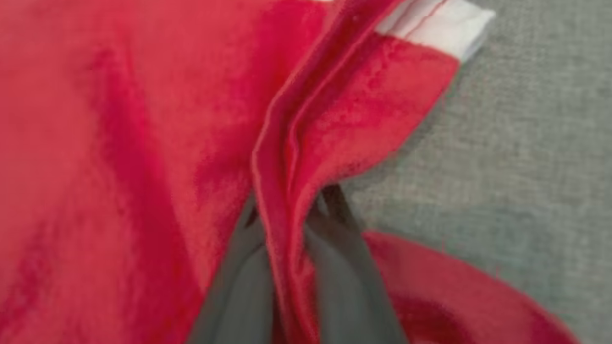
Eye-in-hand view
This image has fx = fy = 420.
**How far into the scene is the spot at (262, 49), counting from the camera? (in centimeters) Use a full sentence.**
The z-distance from the camera to the spot at (262, 49) is 9.6 cm.

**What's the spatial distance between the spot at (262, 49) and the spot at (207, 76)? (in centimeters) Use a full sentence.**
From the spot at (262, 49) to the spot at (207, 76) it is 1.5 cm.

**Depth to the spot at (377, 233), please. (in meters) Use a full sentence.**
In this image, the depth of the spot at (377, 233) is roughly 0.093 m.

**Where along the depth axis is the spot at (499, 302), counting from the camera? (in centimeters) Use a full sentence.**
In camera coordinates, the spot at (499, 302) has a depth of 8.2 cm.

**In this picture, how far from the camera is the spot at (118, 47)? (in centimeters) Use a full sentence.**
The distance from the camera to the spot at (118, 47) is 10.6 cm.

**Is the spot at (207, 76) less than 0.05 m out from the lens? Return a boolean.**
False

